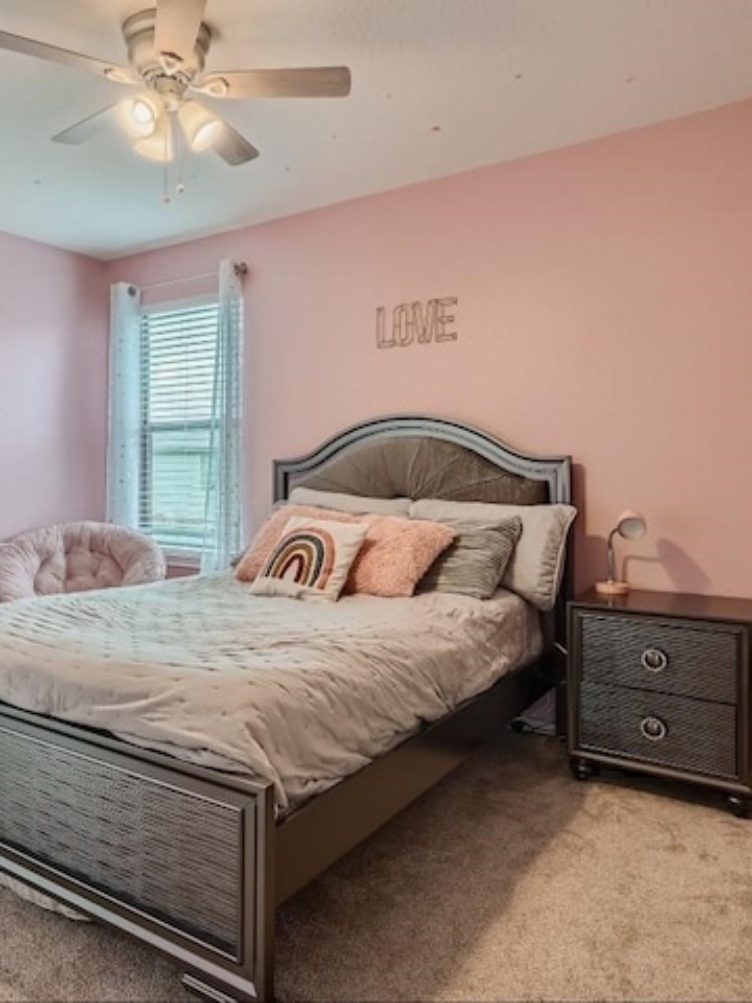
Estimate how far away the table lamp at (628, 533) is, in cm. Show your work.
Edge pixels: (633, 511), (607, 596)
Actual span ≈ 33.7 cm
Span in the image = √((633 − 607)² + (596 − 511)²) = 89 px
Focal length ≈ 720 px
Distance from the camera = focal length × actual span / span in the image = 720 × 33.7 / 89 = 272.6 cm
